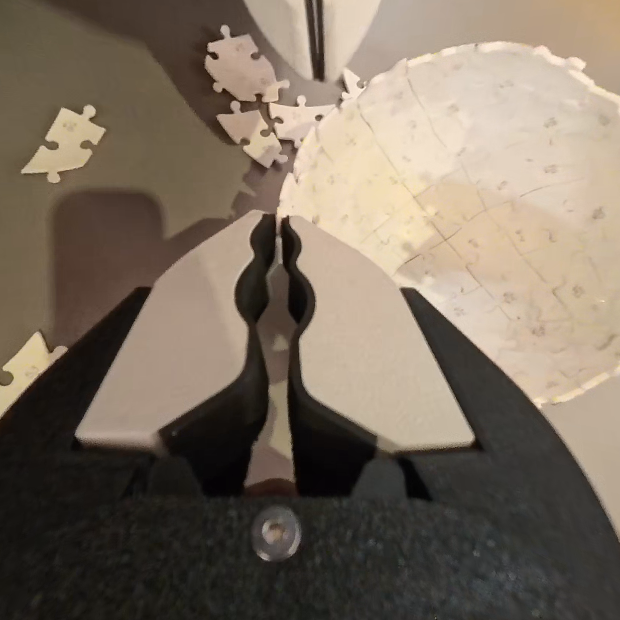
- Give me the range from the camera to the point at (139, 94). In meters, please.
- 0.196 meters
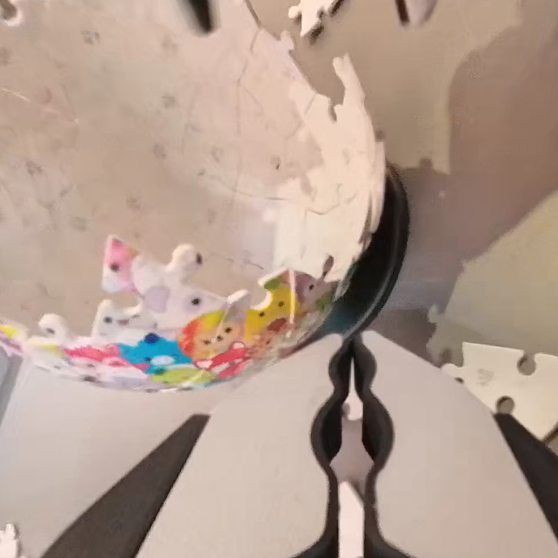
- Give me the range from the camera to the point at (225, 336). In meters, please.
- 0.121 meters
